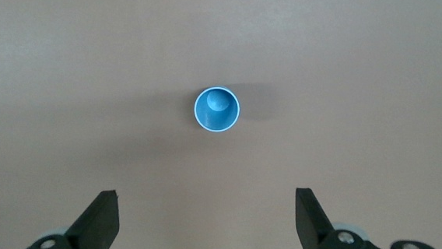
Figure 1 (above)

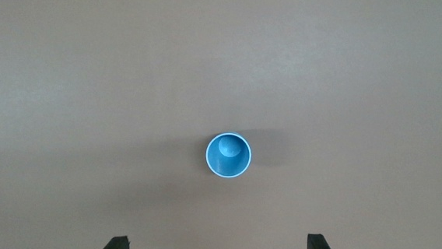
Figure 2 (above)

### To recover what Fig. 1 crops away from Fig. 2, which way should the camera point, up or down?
up

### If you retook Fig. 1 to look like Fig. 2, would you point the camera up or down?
up

